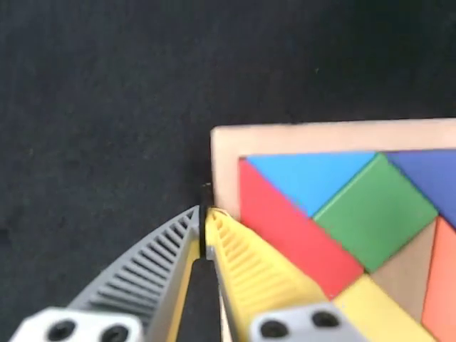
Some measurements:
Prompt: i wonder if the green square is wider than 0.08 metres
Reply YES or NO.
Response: NO

